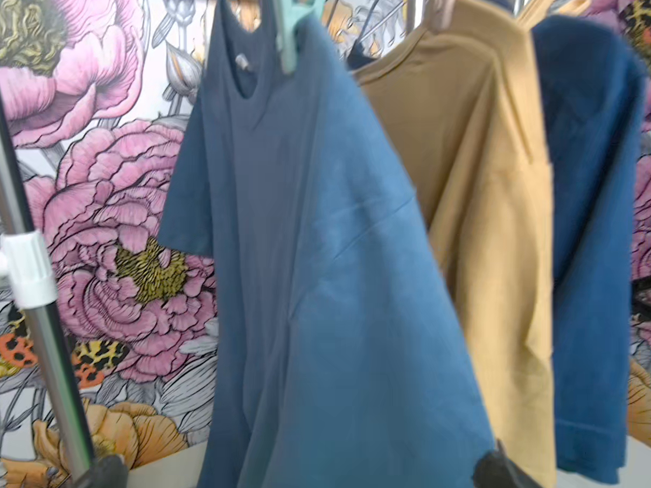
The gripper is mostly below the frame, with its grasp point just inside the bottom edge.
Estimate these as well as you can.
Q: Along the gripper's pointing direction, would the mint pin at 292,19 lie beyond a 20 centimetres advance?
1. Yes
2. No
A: 2
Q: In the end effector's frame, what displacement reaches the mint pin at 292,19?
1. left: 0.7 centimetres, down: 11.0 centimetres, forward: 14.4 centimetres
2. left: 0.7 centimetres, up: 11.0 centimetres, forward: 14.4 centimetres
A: 2
